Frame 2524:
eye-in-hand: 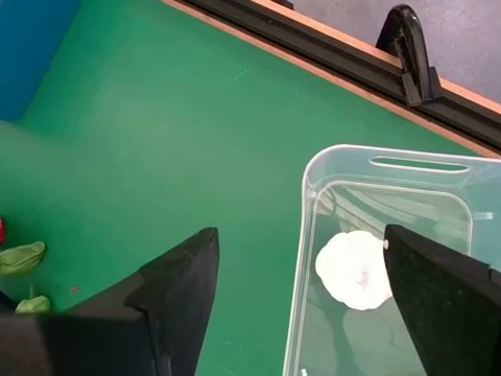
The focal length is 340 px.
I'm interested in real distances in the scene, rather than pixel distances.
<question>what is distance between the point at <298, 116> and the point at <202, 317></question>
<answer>217 millimeters</answer>
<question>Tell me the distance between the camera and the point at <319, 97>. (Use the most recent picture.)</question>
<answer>277 millimeters</answer>
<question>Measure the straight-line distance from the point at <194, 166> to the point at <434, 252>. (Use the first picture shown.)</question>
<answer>229 millimeters</answer>
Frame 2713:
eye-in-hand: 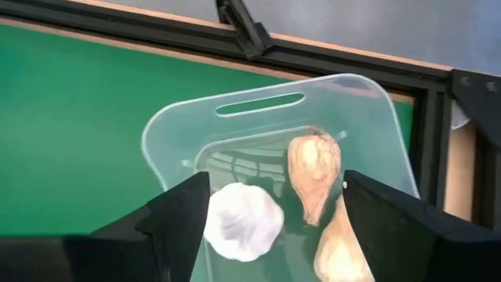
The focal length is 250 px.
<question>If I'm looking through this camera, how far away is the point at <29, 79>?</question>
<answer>229 millimeters</answer>
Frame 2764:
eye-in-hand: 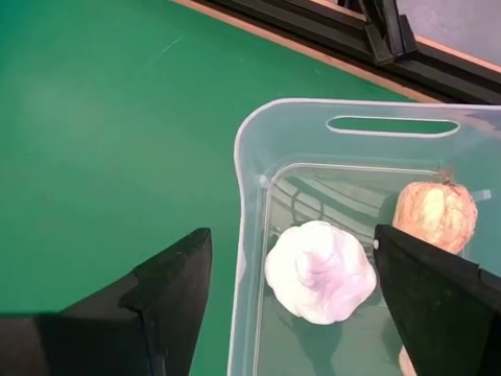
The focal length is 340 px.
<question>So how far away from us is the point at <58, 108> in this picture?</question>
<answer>244 millimeters</answer>
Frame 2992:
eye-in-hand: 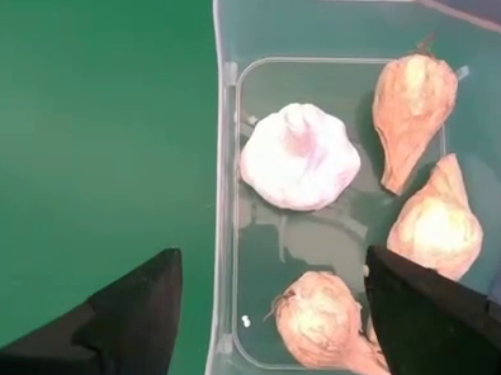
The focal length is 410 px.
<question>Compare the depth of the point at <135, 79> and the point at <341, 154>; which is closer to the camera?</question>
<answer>the point at <341, 154></answer>
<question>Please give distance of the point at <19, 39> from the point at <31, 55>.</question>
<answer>13 millimeters</answer>
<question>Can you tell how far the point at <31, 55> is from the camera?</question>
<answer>237 millimeters</answer>
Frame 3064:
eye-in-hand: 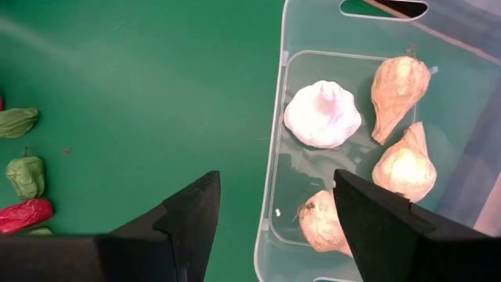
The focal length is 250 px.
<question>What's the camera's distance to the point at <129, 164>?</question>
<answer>229 millimeters</answer>
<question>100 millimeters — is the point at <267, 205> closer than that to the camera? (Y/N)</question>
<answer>N</answer>
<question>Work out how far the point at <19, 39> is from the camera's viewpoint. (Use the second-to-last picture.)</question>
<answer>239 millimeters</answer>
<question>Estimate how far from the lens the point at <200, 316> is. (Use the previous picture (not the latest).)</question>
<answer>215 millimeters</answer>
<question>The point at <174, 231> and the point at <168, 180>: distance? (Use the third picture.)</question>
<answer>34 millimeters</answer>
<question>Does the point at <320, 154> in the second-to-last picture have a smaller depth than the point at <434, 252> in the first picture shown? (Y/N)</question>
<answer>N</answer>
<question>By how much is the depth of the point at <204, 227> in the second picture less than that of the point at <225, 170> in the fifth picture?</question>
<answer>128 millimeters</answer>
